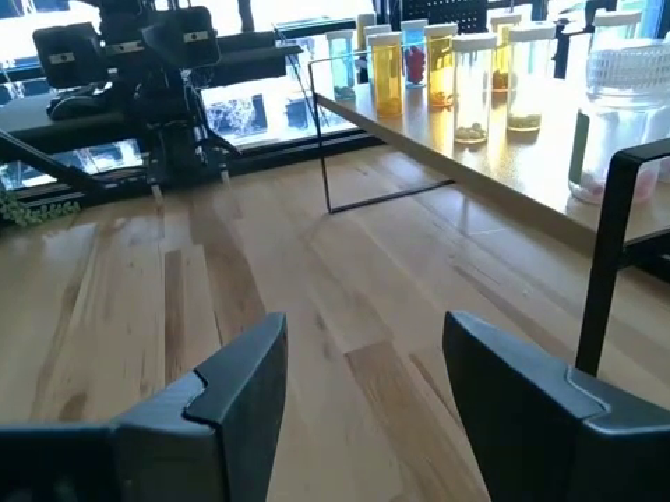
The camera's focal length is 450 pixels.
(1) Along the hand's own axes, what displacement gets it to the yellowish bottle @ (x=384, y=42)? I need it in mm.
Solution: Move the gripper 30 millimeters right, 84 millimeters up and 274 millimeters forward.
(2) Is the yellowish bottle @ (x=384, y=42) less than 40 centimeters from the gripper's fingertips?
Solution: yes
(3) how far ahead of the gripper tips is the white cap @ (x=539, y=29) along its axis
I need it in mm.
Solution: 199 millimeters ahead.
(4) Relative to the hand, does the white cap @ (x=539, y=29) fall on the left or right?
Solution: From what I can see, right.
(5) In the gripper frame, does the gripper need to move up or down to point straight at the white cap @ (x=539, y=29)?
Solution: In the gripper's frame, pointing straight at the white cap @ (x=539, y=29) requires the gripper to move up.
